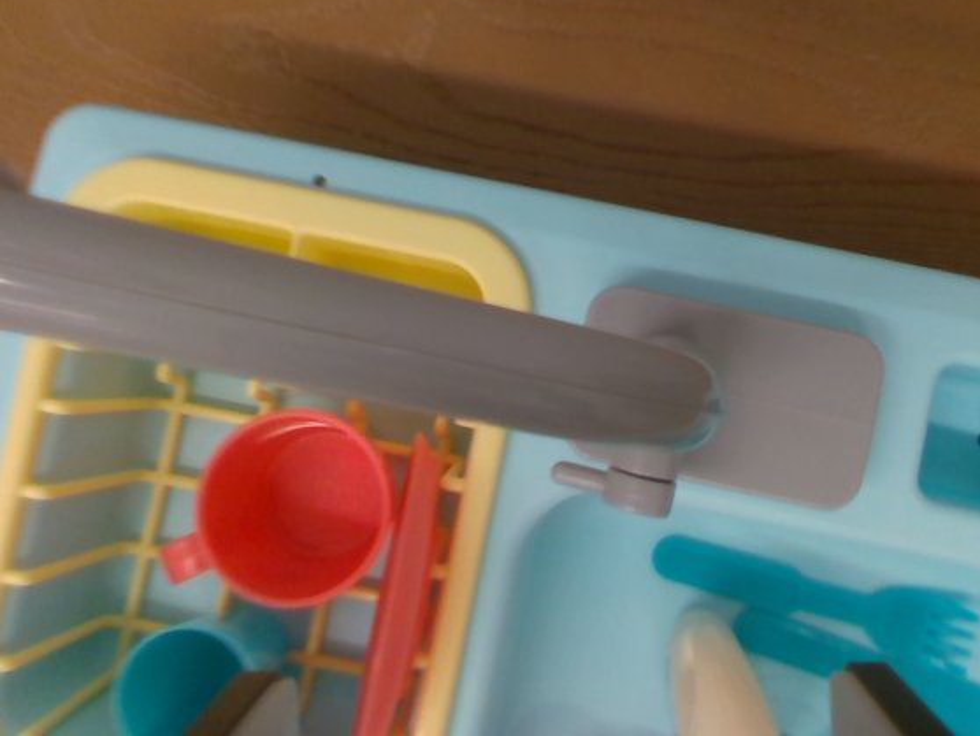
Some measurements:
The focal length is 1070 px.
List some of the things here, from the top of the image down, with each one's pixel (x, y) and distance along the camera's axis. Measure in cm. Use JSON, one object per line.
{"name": "yellow dish rack", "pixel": [450, 255], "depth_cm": 31.4}
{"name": "gray toy faucet", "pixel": [655, 389], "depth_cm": 16.7}
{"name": "red cup", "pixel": [294, 508], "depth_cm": 36.6}
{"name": "red plastic utensil", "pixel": [403, 605], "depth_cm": 28.1}
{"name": "blue plastic fork", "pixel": [915, 624], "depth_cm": 36.4}
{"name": "teal cup", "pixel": [165, 682], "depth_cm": 33.6}
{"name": "white plastic bottle", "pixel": [717, 691], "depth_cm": 30.9}

